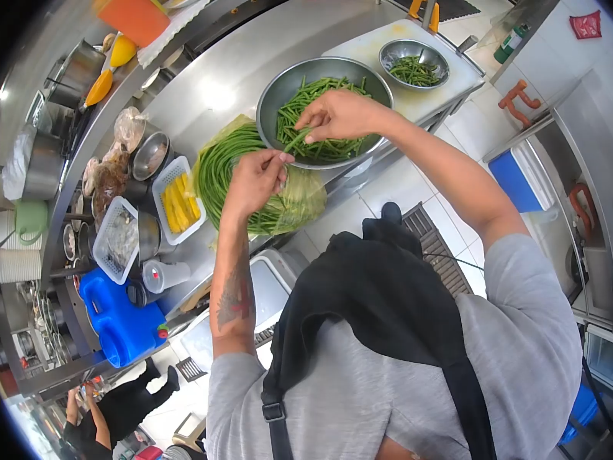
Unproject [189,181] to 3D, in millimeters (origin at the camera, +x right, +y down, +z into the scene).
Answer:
(-322, -134, 578)

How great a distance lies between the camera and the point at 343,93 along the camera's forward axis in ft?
0.93

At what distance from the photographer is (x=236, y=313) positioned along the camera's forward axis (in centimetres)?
36.9

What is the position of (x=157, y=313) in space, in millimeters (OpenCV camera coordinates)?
(-519, 277, 650)

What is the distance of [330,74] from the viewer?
51.9 cm

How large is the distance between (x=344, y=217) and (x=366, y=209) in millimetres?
143

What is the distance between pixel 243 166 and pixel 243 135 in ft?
1.05

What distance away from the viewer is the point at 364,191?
134.3 centimetres

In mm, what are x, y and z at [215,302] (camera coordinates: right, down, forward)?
(-155, 120, 361)

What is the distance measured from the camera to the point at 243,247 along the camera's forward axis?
1.183 feet

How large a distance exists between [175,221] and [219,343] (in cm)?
38.3

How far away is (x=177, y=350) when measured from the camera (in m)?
1.68

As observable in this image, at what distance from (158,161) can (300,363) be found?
2.468ft

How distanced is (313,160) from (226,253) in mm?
330

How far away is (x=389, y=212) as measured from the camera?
4.208 ft

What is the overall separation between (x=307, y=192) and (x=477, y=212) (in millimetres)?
387

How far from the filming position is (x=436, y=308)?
0.706ft

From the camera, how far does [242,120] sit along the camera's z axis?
61.6cm
